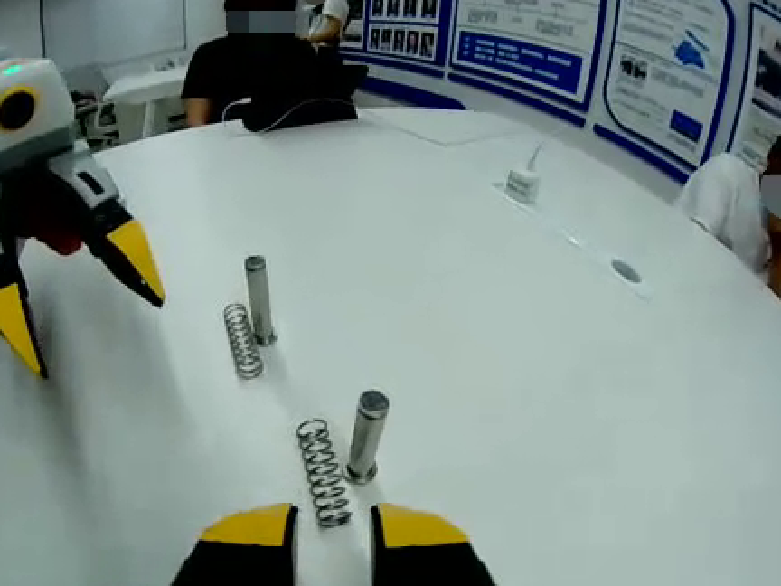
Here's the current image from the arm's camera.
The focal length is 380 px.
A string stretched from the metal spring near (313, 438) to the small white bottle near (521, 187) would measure 40 cm.
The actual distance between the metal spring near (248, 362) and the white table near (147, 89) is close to 200 cm.
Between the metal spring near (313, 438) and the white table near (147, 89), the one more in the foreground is the metal spring.
